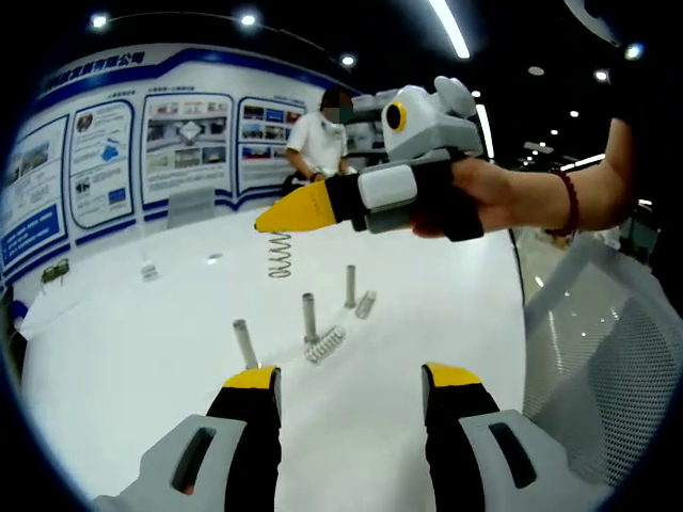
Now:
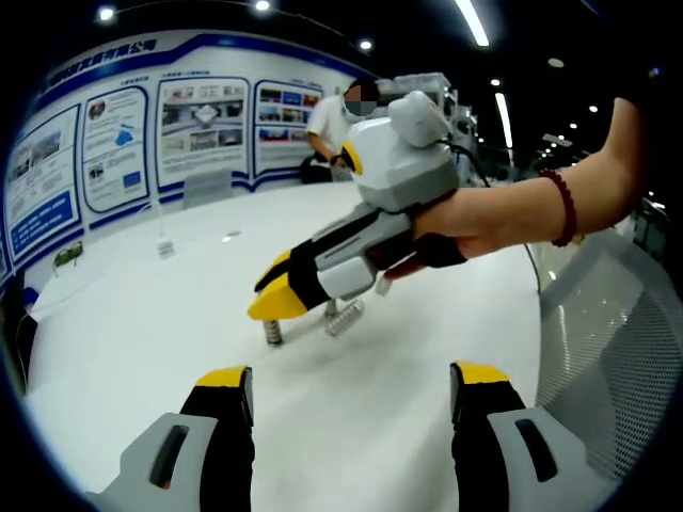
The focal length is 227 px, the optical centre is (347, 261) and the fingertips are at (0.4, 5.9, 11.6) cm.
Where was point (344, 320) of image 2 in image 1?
[325, 346]
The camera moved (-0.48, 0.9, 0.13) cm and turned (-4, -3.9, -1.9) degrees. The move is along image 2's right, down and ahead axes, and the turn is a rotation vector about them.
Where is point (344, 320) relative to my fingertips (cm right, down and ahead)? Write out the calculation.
In image 1: (325, 346)
Lens distortion: small
Corrected for the turn = (325, 346) rotated by (4, 3.9, 1.9) degrees = (338, 328)
Disparity in y = 328 - 320 = 8 px, too small to triangulate
Estimated depth ≈ 22.9 cm
Right of the camera = (x - centre x) × depth / focal length = (344 - 347) × 22.9 / 227 = -0.3 cm
Down from the camera = (y - centre y) × depth / focal length = (320 - 261) × 22.9 / 227 = 6.0 cm
From the fingertips = (right, down, depth) - fingertips = (-0.3, 6.0, 22.9) - (0.4, 5.9, 11.6) = (-0.7, 0.1, 11.3) cm
Between the fingers? no
